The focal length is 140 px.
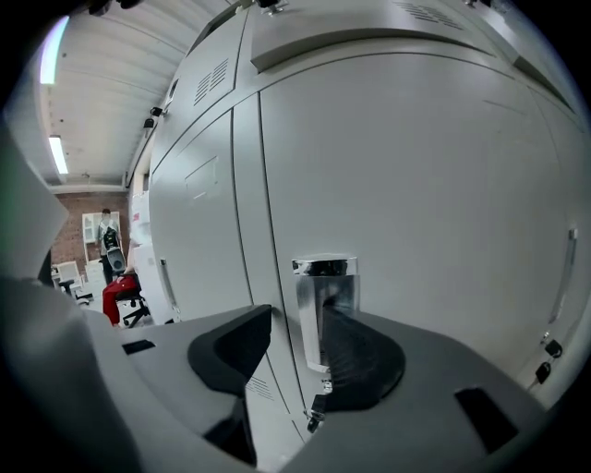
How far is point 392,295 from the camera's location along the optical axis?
67 mm

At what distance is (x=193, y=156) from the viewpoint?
12.7cm

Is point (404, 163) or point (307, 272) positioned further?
point (307, 272)

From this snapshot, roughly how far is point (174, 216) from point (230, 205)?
0.404ft

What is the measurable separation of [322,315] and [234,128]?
0.554 ft

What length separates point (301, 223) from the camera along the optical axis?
0.086 m

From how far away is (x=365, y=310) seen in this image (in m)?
0.088

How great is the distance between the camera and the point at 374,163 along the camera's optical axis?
0.065m

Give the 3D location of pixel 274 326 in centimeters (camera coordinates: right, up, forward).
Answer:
(-1.8, -7.4, 10.5)

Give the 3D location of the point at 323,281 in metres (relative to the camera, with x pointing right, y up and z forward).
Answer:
(0.019, -0.030, 0.095)

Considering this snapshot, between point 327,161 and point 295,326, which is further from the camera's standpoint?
point 295,326

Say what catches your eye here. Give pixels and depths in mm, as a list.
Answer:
- handle [319, 301]: 92 mm

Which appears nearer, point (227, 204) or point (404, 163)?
point (404, 163)

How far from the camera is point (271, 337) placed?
109 millimetres

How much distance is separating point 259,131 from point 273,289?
0.122 metres

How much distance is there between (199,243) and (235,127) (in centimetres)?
12.0

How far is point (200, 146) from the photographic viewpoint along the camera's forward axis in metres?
0.120

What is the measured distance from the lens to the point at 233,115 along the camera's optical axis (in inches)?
3.91
